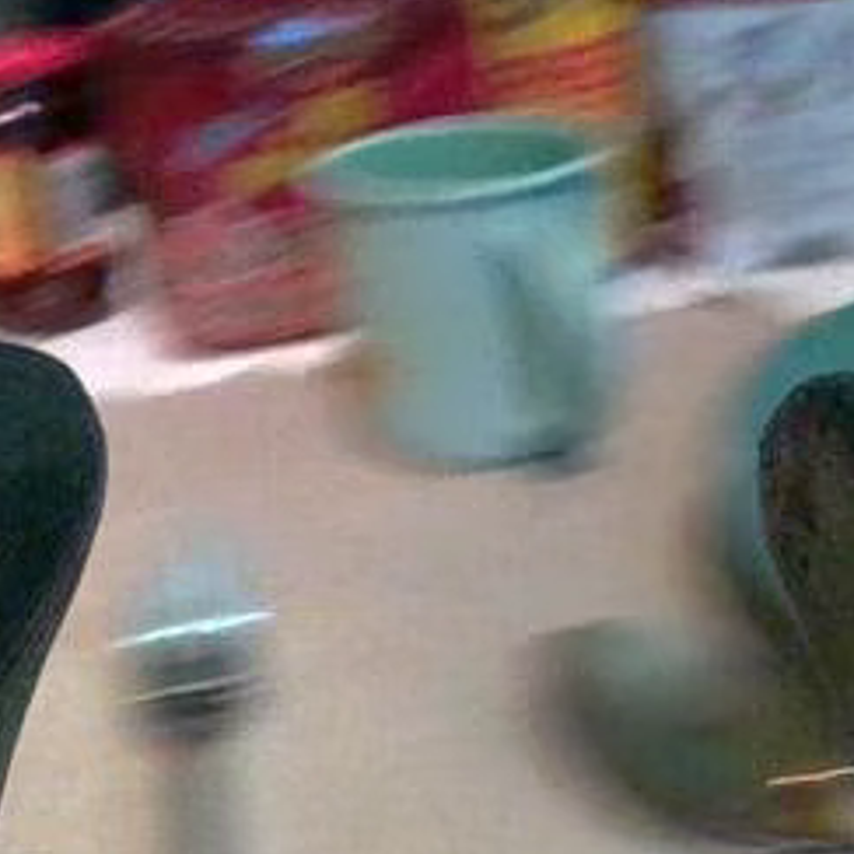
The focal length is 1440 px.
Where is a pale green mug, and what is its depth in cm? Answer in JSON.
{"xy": [470, 222], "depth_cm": 35.7}
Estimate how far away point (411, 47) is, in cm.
47.4
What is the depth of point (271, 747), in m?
0.28
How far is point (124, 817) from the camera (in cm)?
26.4
